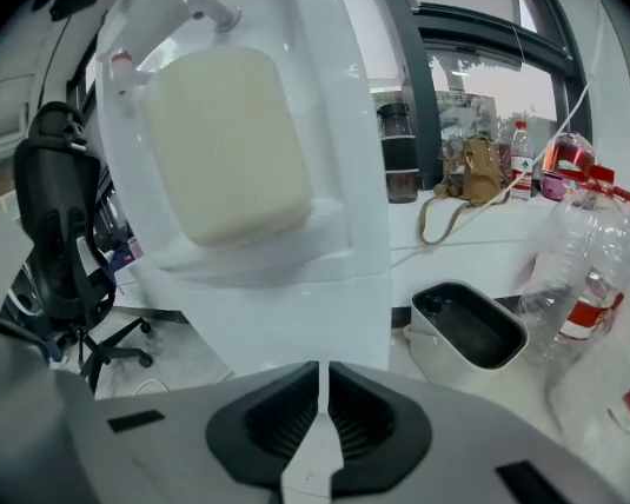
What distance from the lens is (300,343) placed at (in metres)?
0.189

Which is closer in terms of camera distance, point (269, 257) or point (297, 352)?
point (269, 257)

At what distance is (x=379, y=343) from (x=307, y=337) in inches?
3.11

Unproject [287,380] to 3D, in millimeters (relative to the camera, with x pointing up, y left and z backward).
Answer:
(-64, 14, -75)

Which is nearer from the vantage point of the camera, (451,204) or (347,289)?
(347,289)

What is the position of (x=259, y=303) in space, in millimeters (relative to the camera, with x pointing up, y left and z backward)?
(-51, 57, -171)

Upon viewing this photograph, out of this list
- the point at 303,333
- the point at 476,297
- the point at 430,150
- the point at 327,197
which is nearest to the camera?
the point at 327,197

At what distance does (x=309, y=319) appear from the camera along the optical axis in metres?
0.168

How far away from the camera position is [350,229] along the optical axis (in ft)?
0.404

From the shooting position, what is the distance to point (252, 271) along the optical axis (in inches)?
5.83

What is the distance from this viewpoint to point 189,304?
199 mm

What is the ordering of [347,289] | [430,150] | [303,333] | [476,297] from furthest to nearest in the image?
[430,150]
[476,297]
[303,333]
[347,289]

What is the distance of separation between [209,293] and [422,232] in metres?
0.415

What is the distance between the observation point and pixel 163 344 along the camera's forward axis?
0.677 metres

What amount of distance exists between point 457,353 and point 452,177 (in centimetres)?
48.6

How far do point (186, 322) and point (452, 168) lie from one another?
1.330 m

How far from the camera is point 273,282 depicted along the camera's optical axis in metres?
0.154

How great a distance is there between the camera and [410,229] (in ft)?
1.244

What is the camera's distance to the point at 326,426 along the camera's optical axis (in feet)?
0.968

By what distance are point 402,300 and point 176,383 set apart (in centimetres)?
85.1

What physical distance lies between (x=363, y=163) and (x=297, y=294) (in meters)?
0.117

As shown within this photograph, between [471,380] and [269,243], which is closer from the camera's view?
[269,243]

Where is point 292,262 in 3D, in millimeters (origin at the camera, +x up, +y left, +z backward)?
(-8, 17, -135)
